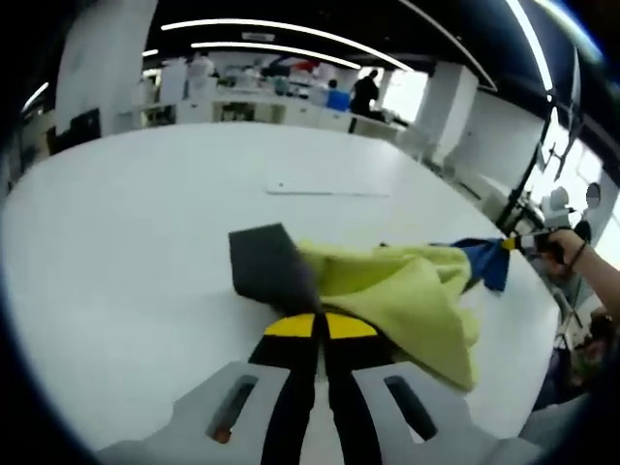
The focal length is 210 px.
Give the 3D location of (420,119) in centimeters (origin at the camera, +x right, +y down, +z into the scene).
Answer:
(236.5, -246.7, 382.3)

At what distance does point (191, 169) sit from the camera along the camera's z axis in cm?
38.2

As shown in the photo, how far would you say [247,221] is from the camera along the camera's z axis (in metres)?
0.29

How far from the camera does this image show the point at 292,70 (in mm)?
4634

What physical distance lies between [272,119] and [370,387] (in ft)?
9.92

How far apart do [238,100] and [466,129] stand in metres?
4.71

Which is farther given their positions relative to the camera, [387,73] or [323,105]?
[387,73]

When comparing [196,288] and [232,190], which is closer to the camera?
[196,288]

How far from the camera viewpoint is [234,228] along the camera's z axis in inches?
10.80

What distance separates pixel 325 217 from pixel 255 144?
1.252 feet

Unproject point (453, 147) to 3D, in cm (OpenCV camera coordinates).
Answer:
(294.1, -171.9, 349.6)

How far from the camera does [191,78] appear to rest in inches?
52.54

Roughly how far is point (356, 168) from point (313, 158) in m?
0.13

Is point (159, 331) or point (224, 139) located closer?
point (159, 331)

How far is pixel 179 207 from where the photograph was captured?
0.911ft

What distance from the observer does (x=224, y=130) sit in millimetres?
654

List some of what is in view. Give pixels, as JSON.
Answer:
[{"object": "white table", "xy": [116, 242]}, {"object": "garment", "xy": [387, 286]}]

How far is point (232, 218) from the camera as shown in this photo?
28.8 cm
